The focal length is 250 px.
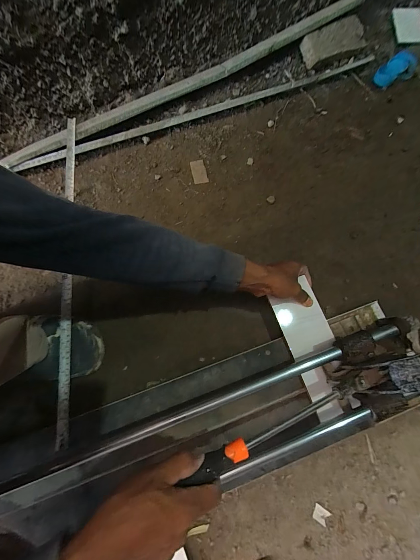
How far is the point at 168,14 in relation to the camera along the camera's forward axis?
55.9 cm

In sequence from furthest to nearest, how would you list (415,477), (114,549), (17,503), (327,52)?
(327,52) > (415,477) > (17,503) > (114,549)

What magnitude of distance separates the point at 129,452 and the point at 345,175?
0.792 m

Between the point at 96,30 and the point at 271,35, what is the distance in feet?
1.503

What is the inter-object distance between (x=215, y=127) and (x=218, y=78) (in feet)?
0.425

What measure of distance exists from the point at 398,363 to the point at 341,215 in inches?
15.59

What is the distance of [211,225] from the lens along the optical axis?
59.1cm

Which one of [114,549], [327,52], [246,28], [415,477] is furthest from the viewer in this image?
[327,52]

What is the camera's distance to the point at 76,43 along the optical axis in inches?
20.24

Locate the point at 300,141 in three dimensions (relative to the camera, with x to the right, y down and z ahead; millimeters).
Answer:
(249, -379, 678)

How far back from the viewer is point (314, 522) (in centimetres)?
43.7

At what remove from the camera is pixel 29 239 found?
0.210m

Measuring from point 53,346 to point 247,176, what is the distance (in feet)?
1.901

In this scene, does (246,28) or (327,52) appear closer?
(246,28)

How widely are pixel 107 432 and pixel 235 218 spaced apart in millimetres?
505

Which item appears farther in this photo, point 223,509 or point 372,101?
point 372,101

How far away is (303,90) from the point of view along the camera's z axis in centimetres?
70.9

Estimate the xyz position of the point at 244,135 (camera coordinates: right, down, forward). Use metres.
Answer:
(0.094, -0.396, 0.676)

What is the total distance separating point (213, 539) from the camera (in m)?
0.425

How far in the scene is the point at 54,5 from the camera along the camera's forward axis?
453 mm

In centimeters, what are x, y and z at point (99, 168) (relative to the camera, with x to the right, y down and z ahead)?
(-28.3, -28.6, 63.3)

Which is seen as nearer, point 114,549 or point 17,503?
point 114,549

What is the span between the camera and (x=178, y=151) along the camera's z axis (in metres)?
0.653
